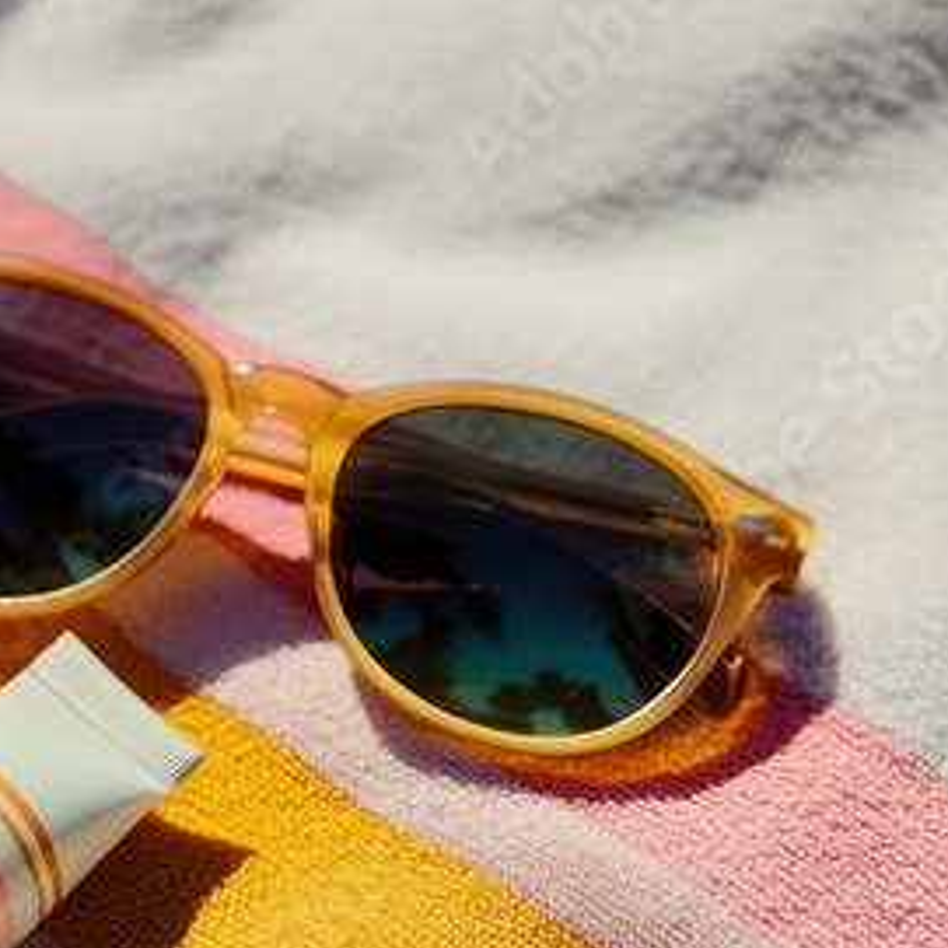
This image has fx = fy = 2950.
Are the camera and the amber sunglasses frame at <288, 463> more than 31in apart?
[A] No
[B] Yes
[A]
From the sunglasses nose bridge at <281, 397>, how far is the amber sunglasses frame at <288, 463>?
0.4in
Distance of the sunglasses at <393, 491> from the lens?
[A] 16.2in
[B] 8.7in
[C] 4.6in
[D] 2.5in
[A]
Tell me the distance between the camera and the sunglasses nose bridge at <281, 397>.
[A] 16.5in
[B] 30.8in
[A]
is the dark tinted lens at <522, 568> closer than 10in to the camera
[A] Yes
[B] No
[B]
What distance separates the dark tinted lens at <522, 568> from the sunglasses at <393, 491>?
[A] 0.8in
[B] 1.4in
[A]
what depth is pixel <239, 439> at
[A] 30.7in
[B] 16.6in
[B]
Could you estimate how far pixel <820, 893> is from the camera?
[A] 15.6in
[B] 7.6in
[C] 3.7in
[A]
